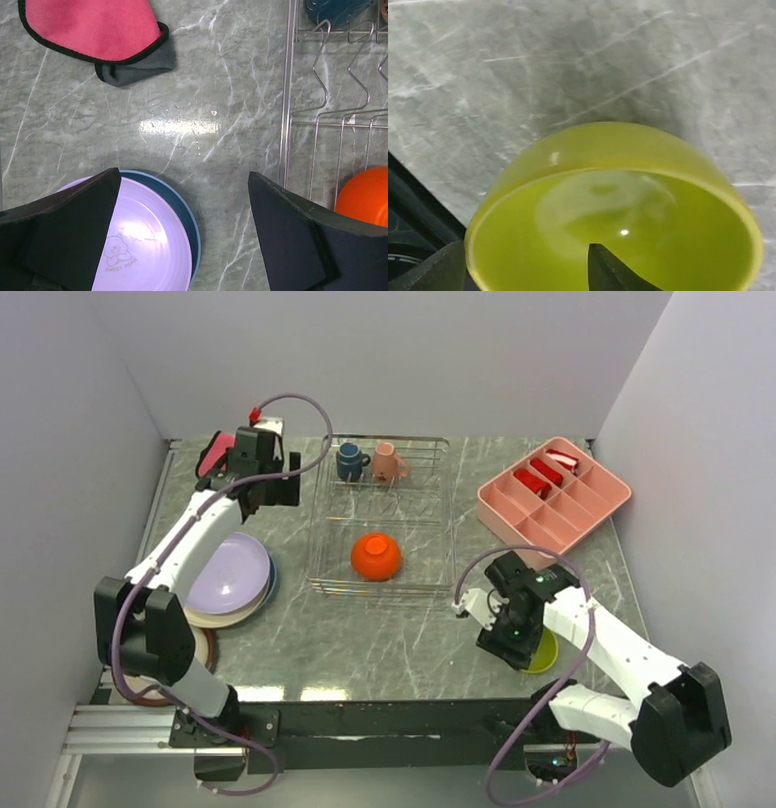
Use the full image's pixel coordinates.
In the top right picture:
How far past the fingertips, in the pointing direction, is the glossy yellow-green bowl seen at x=639, y=214?
(a) 0.088 m
(b) 0.040 m
(c) 0.194 m
b
In which lateral direction, left or right, does the glossy yellow-green bowl seen at x=639, y=214 sit relative to the gripper?
(a) left
(b) right
b
